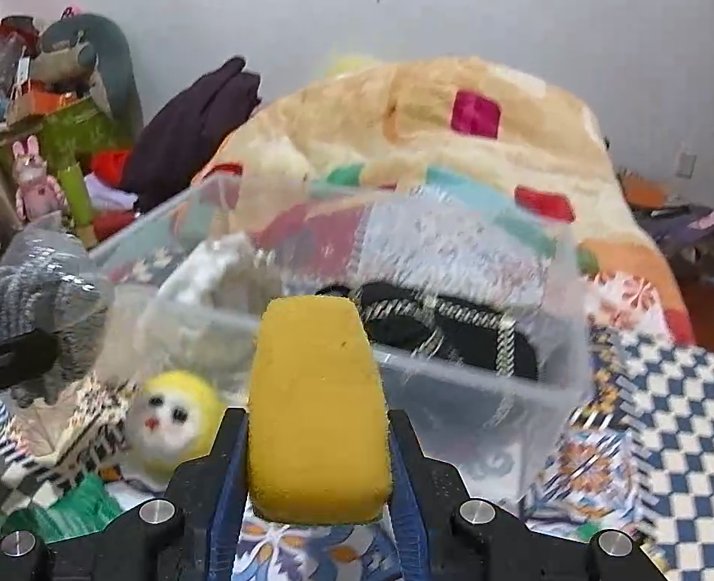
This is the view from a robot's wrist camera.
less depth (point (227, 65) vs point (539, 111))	Point (539, 111).
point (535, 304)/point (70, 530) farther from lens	Point (535, 304).
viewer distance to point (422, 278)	368mm.
